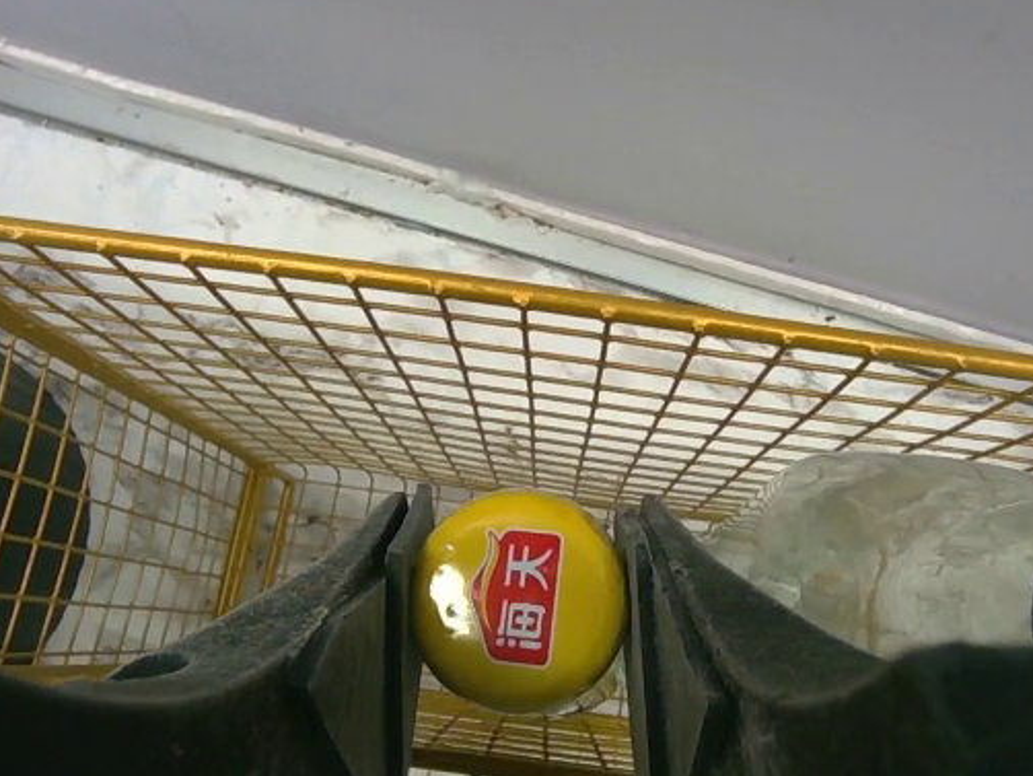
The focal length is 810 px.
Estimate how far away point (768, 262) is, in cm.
37.3
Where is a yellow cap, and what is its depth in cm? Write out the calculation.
Position in the image: (519, 587)
Opposite edges: (518, 492), (518, 711)
Apparent span = 711 - 492 = 219 px
Physical span ≈ 3.1 cm
Depth = focal length · physical span / apparent span = 810 · 3.1 / 219 = 11.5 cm
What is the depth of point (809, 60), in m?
0.243
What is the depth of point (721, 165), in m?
0.312
